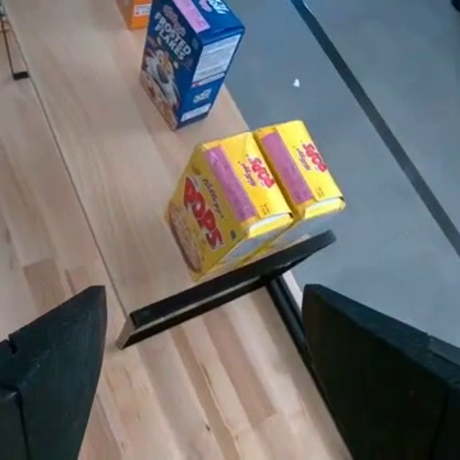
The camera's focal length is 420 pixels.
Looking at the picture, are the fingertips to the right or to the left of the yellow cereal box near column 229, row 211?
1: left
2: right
1
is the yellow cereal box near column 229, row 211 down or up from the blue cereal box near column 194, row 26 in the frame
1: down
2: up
1
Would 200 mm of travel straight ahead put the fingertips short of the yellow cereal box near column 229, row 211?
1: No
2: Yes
1
